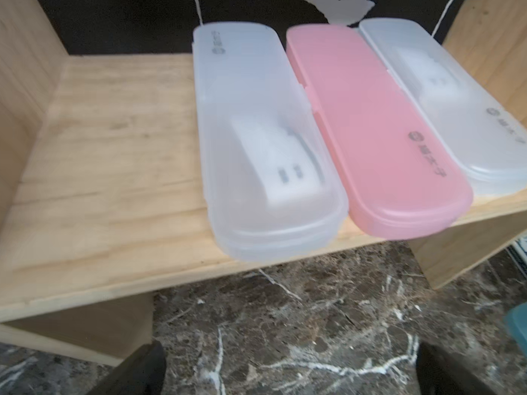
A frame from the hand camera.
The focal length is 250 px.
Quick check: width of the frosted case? about 7.5 centimeters
